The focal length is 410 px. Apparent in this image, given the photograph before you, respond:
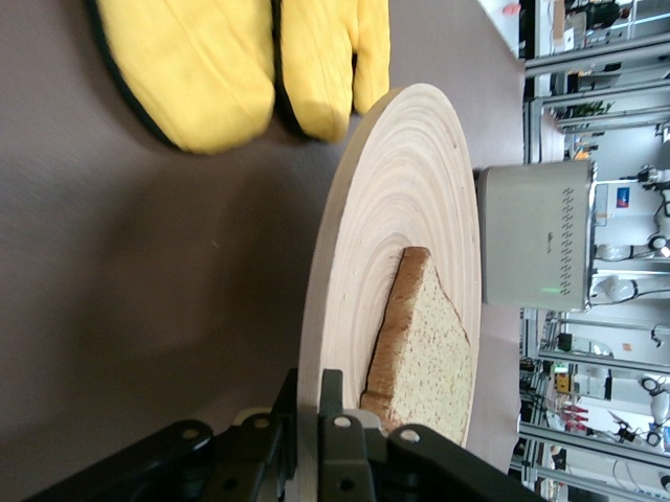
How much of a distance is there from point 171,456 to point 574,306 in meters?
0.70

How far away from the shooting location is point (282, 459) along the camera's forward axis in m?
0.11

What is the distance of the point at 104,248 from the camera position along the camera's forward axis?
0.516 ft

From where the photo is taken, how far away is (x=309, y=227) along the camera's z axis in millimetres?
276

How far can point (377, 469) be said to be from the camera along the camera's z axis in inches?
4.25

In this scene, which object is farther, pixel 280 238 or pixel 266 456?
pixel 280 238

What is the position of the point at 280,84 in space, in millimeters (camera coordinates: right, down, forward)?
(-33, -96, 226)

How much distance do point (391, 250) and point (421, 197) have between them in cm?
4.9

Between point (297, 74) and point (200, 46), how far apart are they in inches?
2.30

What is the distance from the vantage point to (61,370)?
0.14 meters

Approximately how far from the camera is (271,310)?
242 millimetres

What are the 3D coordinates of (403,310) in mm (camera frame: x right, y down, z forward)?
(40, 34, 251)

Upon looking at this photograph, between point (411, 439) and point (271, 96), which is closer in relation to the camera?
point (411, 439)

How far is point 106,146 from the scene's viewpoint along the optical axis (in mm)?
156

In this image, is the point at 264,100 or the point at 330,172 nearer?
the point at 264,100

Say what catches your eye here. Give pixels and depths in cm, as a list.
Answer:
- plate [408,178]: 25.3 cm
- bread [433,351]: 28.1 cm

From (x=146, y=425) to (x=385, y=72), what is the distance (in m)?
0.29

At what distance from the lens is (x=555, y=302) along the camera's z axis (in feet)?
2.19
